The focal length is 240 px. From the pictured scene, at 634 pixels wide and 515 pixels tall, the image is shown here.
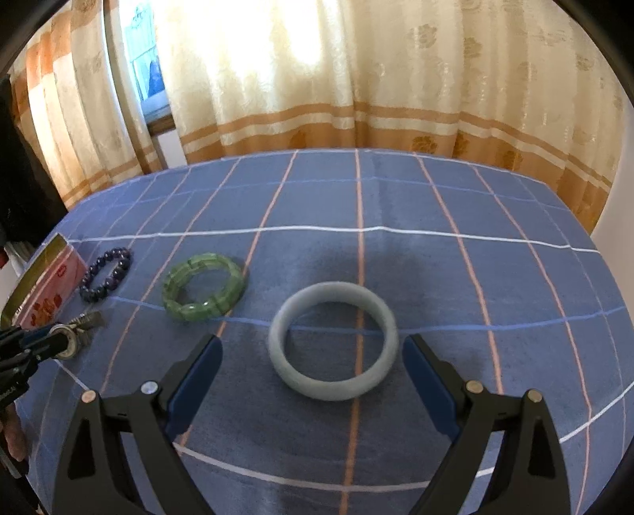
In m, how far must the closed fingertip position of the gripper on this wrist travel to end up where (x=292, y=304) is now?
0.025

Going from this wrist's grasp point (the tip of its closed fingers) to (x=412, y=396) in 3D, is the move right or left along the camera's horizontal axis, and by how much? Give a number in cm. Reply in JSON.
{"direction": "right", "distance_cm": 5.5}

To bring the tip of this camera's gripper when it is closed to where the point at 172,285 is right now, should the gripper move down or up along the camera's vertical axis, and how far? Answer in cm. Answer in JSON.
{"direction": "up", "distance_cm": 2.5}

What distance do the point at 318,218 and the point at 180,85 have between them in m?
0.699

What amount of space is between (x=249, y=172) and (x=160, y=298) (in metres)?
0.214

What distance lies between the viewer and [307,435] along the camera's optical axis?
0.103 m

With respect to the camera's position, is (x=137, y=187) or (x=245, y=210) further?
(x=137, y=187)

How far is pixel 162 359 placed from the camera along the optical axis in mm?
138

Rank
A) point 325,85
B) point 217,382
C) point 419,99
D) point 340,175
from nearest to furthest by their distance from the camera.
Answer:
1. point 217,382
2. point 340,175
3. point 419,99
4. point 325,85

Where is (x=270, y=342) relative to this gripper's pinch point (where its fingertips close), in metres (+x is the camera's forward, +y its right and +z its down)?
(0.000, -0.022, 0.003)

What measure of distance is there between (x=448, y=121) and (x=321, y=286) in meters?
0.641

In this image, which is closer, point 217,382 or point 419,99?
point 217,382

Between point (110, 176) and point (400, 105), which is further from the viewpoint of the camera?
point (110, 176)

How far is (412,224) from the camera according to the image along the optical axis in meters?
0.203

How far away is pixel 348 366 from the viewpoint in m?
0.129

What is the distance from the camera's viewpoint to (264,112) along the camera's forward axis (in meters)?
0.563

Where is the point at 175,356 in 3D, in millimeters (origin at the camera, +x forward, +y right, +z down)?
(139, -91, 58)

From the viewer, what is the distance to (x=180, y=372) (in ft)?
0.243

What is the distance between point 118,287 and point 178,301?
0.314ft

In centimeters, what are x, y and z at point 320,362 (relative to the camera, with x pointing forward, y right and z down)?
(13.2, 0.6, 5.2)

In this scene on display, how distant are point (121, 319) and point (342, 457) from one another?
0.664ft

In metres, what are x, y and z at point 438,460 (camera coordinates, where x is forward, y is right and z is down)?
(0.081, 0.066, 0.097)

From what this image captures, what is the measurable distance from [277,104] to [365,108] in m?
0.240

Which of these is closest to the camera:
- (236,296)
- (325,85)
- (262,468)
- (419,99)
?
(262,468)

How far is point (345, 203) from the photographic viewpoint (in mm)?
233

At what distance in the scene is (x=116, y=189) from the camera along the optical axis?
40.2 centimetres

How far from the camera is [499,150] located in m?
0.565
